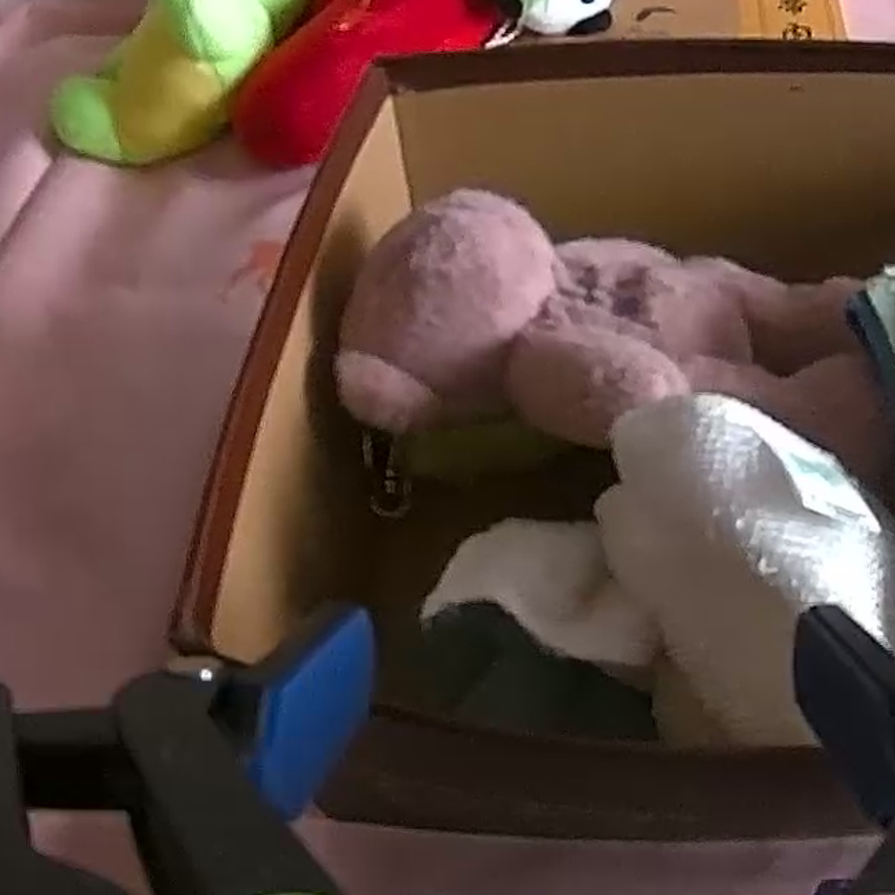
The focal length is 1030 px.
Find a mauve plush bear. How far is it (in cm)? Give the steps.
Location: (471, 318)
Edges: (350, 301), (870, 366)
Span in the image = sqrt((870 - 350)^2 + (366 - 301)^2) = 524 px
Real span ≈ 12.9 cm
Depth = focal length * real span / span in the image = 1030 * 12.9 / 524 = 25.4 cm
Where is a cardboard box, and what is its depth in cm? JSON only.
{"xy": [801, 162], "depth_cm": 32.7}
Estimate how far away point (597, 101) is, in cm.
31.3
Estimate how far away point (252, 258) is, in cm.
42.7
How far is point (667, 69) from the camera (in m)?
0.305
